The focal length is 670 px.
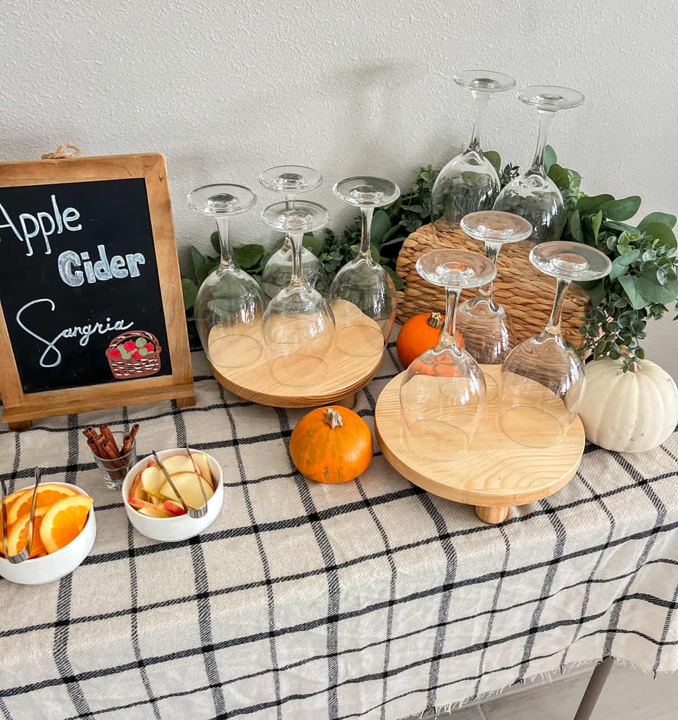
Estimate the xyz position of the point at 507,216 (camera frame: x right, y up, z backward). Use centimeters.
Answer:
(24, 21, -97)

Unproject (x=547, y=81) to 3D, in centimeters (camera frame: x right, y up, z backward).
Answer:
(41, 54, -131)

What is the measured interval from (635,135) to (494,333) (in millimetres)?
693

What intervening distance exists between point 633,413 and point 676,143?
819mm

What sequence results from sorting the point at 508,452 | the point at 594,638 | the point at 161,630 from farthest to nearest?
the point at 594,638
the point at 508,452
the point at 161,630

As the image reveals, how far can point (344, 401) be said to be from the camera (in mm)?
1109

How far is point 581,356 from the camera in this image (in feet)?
3.73

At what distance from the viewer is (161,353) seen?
1083 millimetres

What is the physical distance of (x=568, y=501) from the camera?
3.23 feet

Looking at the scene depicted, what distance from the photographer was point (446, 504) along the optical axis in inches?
38.2

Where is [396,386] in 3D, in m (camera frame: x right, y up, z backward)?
(0.09, -0.04, -1.10)

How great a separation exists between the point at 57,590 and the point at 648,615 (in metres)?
0.92

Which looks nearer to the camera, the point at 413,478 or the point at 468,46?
the point at 413,478

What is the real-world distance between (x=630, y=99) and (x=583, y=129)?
110 millimetres

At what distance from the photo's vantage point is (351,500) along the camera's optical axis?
973 millimetres

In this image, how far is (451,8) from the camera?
1162 millimetres

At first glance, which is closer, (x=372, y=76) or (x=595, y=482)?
(x=595, y=482)

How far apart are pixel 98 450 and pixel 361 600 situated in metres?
0.42

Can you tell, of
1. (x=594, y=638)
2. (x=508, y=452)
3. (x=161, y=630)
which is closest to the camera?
(x=161, y=630)

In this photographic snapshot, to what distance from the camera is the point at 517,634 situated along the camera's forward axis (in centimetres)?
106

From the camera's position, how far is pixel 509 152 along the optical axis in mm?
1401

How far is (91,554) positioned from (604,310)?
0.86 metres
